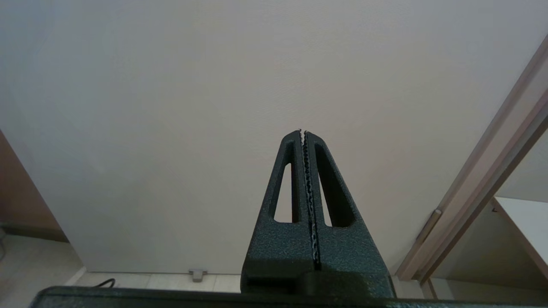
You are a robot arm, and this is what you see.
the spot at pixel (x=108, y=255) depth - 831mm
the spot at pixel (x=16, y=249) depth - 857mm
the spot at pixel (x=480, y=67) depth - 433mm
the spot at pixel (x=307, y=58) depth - 439mm
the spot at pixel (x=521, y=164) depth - 516mm
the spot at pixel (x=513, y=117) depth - 472mm
